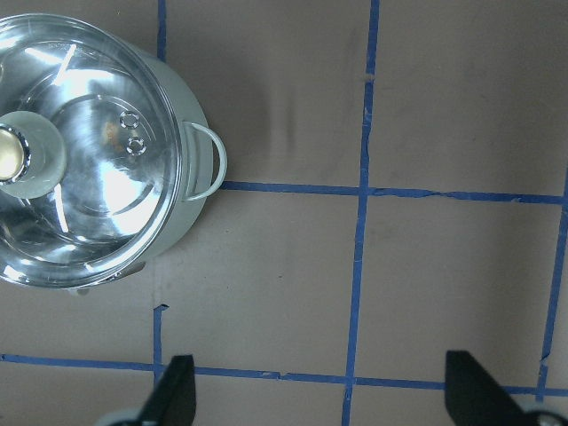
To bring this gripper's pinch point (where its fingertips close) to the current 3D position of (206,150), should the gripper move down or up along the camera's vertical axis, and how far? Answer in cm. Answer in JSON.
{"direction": "up", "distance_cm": 12.1}

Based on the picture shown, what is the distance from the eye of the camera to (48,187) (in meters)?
0.337

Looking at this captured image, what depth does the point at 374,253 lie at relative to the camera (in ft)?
1.624

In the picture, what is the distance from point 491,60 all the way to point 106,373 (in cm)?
60.0

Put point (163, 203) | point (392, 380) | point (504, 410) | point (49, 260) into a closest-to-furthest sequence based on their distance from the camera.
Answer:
point (504, 410)
point (163, 203)
point (49, 260)
point (392, 380)

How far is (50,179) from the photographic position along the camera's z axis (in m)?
0.333

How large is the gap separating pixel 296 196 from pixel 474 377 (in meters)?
0.376

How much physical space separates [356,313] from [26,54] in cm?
44.3

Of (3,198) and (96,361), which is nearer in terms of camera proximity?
(3,198)

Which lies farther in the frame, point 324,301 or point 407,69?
point 324,301

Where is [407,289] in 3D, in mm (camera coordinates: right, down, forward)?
(147, 93, 499)

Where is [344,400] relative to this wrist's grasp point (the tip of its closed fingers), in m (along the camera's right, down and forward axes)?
(0.062, 0.179, 0.360)

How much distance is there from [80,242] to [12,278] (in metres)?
0.069

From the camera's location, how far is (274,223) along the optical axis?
496 mm

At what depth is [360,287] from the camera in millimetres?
501

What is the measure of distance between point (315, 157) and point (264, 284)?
166 millimetres

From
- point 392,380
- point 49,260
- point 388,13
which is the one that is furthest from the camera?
point 392,380

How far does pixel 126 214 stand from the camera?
0.441 metres

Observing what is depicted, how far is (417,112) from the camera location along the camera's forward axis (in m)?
0.472

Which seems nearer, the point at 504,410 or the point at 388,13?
the point at 504,410

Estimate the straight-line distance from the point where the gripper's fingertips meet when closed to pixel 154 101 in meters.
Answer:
0.271

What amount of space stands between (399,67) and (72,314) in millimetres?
500

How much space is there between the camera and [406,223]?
489mm

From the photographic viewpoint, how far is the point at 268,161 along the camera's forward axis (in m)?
0.487

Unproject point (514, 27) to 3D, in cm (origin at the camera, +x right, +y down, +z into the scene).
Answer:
(25.3, -20.6, 45.5)

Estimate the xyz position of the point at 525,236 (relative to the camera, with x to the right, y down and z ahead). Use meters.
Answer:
(0.281, 0.028, 0.483)

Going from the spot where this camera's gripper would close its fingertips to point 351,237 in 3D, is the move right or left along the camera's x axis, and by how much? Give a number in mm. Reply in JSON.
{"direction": "right", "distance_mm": 67}
